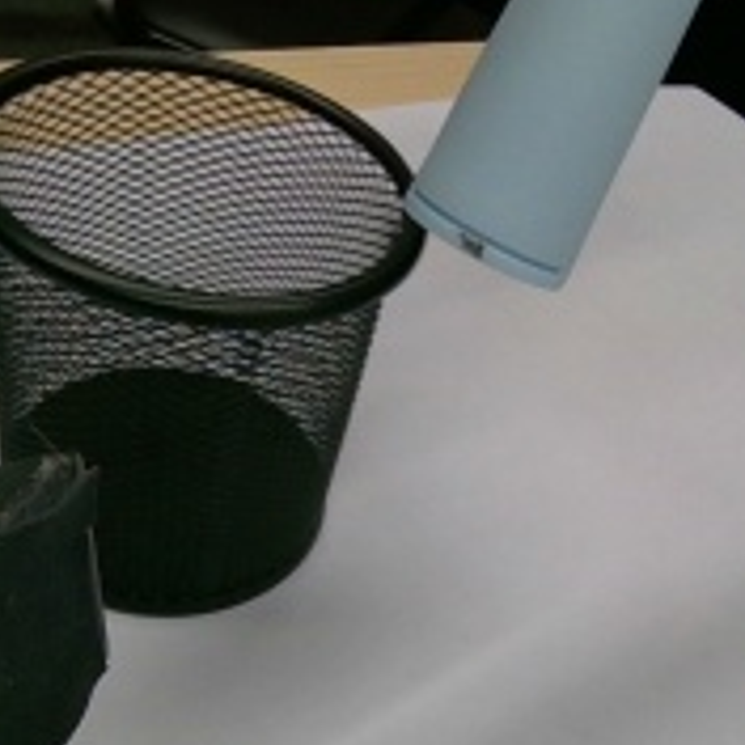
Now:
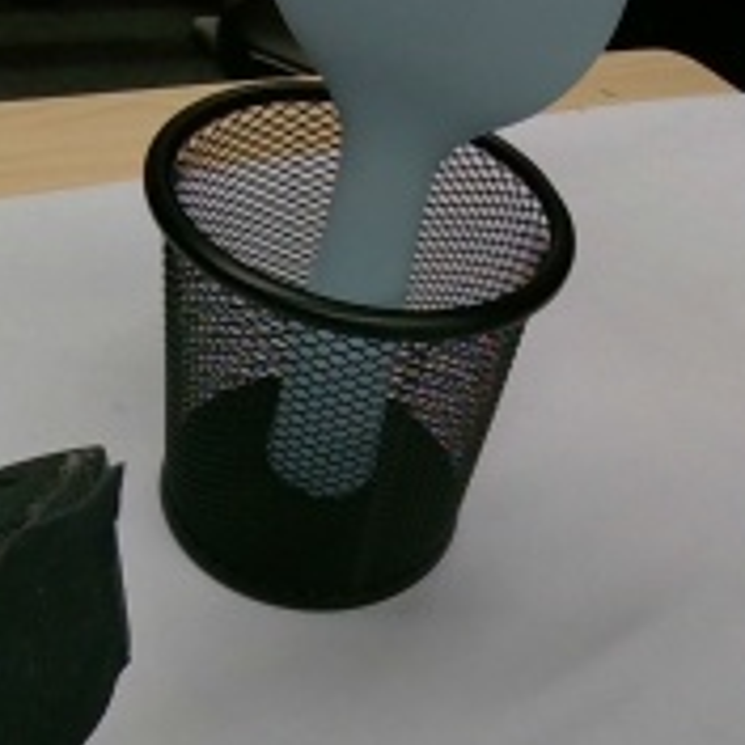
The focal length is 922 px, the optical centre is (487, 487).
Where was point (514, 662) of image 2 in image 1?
[384, 666]
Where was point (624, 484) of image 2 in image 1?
[507, 481]
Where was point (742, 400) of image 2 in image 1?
[631, 394]
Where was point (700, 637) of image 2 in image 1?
[579, 636]
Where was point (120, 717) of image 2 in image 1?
out of view
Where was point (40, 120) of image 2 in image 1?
out of view
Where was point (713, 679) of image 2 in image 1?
[591, 679]
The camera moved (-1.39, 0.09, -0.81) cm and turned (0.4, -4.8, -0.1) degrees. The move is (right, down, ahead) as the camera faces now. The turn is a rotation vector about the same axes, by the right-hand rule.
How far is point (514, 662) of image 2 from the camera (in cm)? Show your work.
In image 1: (384, 666)
Lens distortion: small
With the camera's turn undone = (384, 666) rotated by (-0.4, 4.8, 0.1) degrees = (461, 672)
Parallax in x = 461 - 514 = -53 px
Pixels from centre = 461 - 487 = -26 px
Depth = (focal length * move right - pixels from centre * move ahead) / parallax = (922 * (-1.39) - (-26) * (-0.81)) / (-53) = (-1281.58 - 21.06) / (-53) = -1302.64 / (-53) = 24.6 cm
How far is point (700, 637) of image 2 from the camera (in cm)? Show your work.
In image 1: (579, 636)
Lens distortion: small
With the camera's turn undone = (579, 636) rotated by (-0.4, 4.8, 0.1) degrees = (658, 645)
Parallax in x = 658 - 700 = -42 px
Pixels from centre = 658 - 487 = 171 px
Depth = (focal length * move right - pixels from centre * move ahead) / parallax = (922 * (-1.39) - 171 * (-0.81)) / (-42) = (-1281.58 - (-138.51)) / (-42) = -1143.07 / (-42) = 27.2 cm
